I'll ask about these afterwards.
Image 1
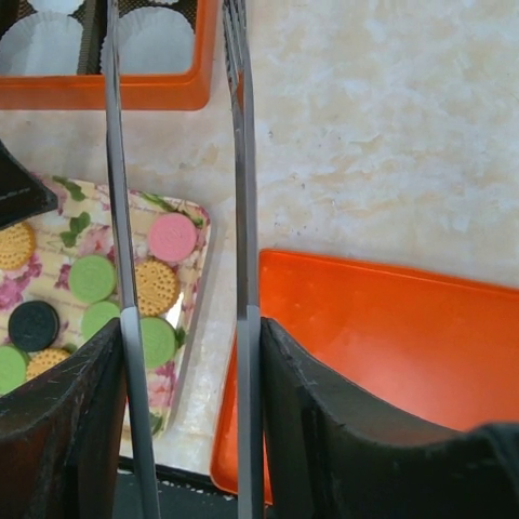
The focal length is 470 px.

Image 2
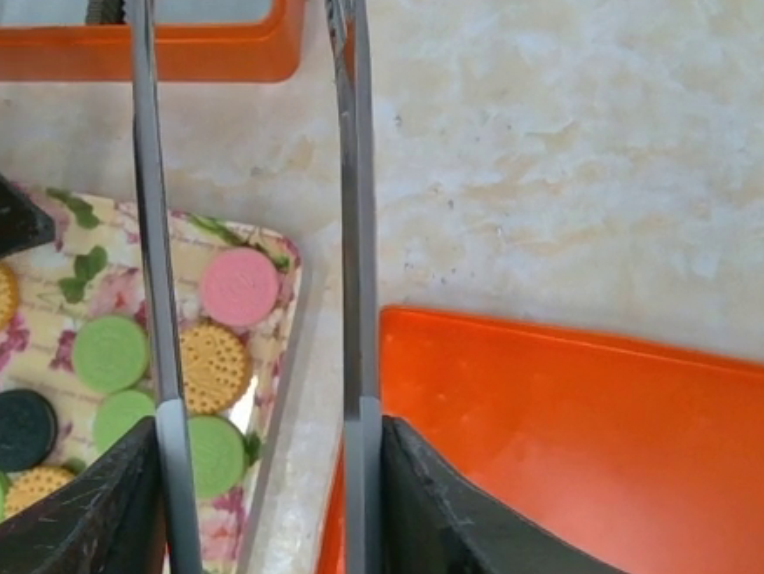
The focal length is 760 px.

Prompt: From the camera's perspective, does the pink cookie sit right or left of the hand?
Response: left

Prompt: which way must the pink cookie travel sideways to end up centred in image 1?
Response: right

